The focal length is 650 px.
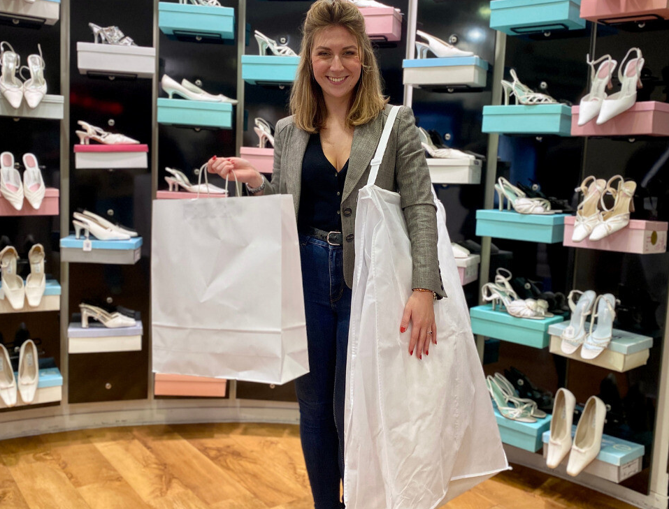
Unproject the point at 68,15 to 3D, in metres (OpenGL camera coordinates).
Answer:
(-1.34, 1.21, -3.27)

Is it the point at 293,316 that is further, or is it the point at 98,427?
the point at 98,427

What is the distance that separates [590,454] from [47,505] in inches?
88.1

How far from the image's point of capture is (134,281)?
11.6ft

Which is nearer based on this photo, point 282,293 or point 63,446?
point 282,293

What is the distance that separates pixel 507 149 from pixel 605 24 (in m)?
0.68

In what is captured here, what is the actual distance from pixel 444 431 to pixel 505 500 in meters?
1.30

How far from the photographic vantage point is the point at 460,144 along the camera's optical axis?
3.24m

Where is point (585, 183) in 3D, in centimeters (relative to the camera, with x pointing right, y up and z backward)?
(112, 31, -289)

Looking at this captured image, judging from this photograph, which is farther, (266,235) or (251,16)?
(251,16)

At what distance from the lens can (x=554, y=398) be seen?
310cm

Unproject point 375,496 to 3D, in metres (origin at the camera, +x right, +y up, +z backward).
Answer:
(0.11, -0.64, -1.70)

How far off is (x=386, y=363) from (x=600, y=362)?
1.43 meters

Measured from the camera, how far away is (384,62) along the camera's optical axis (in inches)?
133

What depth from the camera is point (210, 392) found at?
3475 millimetres

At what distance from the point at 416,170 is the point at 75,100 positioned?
2297 mm

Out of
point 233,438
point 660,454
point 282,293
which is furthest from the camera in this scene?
point 233,438

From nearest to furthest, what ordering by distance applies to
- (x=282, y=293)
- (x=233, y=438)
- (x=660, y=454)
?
(x=282, y=293), (x=660, y=454), (x=233, y=438)

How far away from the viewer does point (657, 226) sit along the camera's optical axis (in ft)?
8.49

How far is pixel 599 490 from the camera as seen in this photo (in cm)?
292

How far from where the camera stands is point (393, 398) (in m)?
1.67

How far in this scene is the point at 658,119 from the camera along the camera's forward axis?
2528 millimetres

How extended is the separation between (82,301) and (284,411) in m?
1.25
